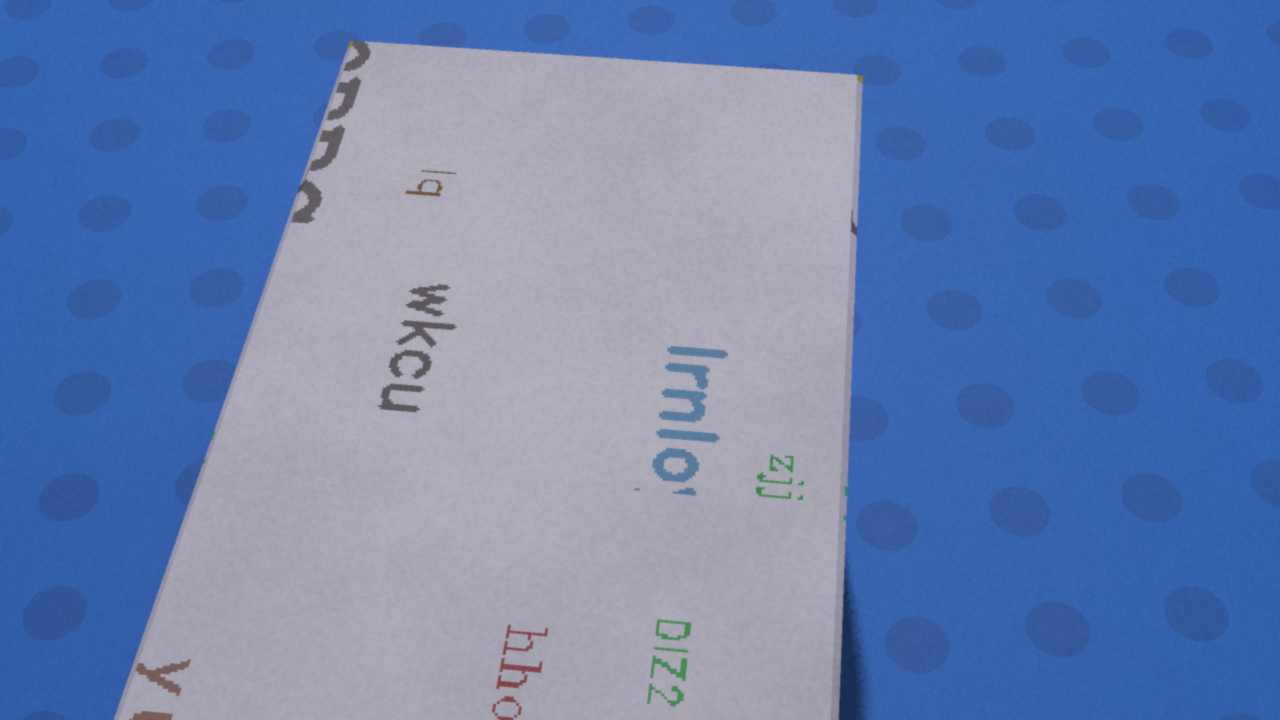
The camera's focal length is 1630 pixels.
Q1. Relative to the camera, is point (49, 527) nearer than point (504, 170)?
A1. no

Q2. Relative to the camera, is point (509, 520) nearer than point (183, 219)?
A2. yes

Q3. Relative to the camera, is point (97, 411) nearer than point (697, 626)?
A3. no

Q4. Between point (97, 411) and point (49, 527), how far is it (centimetres)? Reply in plain English.
A4. The distance is about 2.3 cm.

Q5. Less than 9.3 cm from the camera: is that where point (837, 641) is?
A5. no

